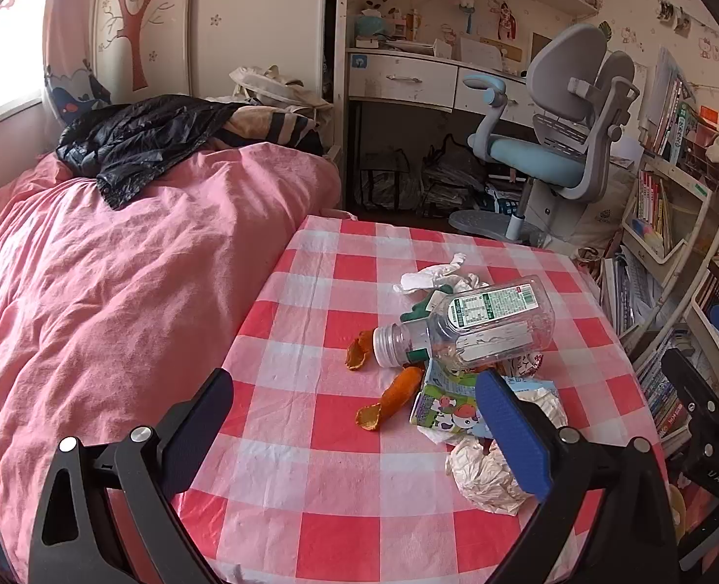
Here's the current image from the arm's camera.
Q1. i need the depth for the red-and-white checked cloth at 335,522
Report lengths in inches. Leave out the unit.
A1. 6.7

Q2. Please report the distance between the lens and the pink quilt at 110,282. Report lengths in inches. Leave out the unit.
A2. 10.2

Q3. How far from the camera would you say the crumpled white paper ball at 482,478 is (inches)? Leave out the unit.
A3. 6.7

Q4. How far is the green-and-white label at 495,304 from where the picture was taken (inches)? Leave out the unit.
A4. 9.1

